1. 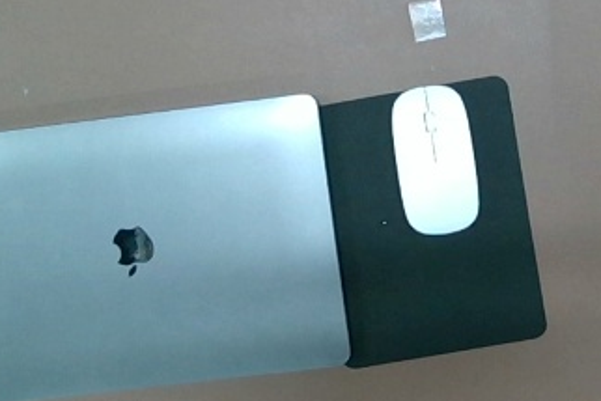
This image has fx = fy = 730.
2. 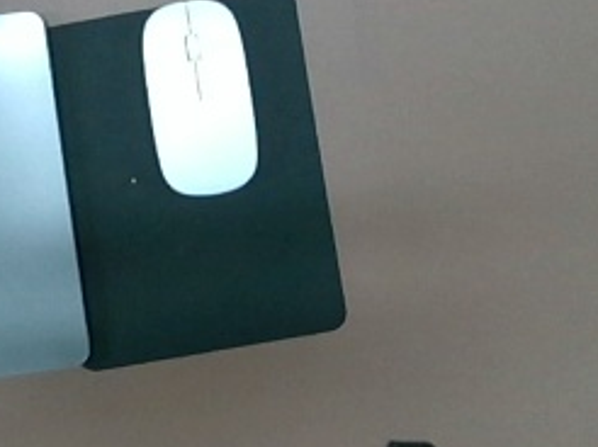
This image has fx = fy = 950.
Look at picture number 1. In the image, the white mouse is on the right.
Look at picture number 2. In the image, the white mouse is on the left.
